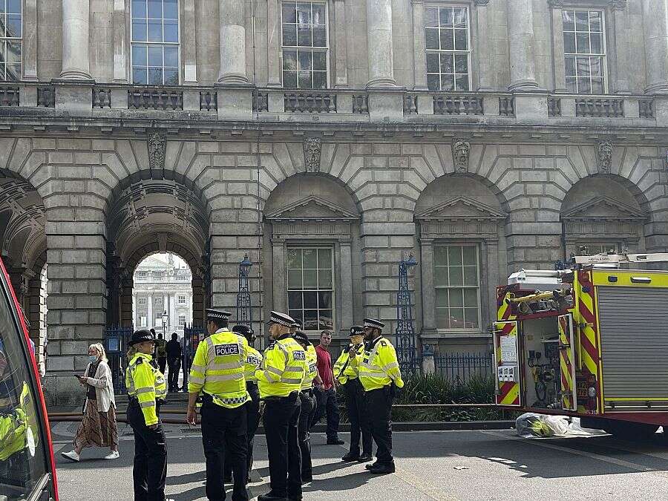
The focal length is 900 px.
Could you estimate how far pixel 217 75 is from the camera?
24.9 meters

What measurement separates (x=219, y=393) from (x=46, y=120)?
53.3 ft

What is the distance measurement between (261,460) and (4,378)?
11.0m

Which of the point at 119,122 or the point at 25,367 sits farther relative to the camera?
the point at 119,122

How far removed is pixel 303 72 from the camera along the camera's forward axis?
25650 mm

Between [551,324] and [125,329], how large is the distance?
12787mm

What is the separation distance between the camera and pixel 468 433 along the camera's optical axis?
17.2 meters

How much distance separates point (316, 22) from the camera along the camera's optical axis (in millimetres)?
25981

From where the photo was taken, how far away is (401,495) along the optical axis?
10194 mm

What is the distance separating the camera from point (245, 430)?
937 centimetres

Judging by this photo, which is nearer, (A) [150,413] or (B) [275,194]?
(A) [150,413]

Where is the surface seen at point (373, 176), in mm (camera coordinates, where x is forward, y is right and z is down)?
(25073, 1107, -2071)

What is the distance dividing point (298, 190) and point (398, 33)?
5455 millimetres

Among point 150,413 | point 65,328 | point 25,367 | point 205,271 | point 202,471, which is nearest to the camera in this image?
point 25,367

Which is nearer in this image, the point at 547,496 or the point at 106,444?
the point at 547,496

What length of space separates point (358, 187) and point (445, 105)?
3.51m

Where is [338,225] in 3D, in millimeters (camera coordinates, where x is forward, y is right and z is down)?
(25143, 134, -706)

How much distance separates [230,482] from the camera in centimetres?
1125

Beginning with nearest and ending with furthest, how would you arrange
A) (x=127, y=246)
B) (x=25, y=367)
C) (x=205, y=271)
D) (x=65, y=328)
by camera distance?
(x=25, y=367) < (x=65, y=328) < (x=205, y=271) < (x=127, y=246)

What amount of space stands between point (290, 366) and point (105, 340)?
14.7 metres

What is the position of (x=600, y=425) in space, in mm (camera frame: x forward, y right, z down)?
(15750, 4667, 3064)

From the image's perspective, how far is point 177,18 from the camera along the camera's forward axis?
25324mm

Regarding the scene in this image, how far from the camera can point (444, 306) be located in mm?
25574
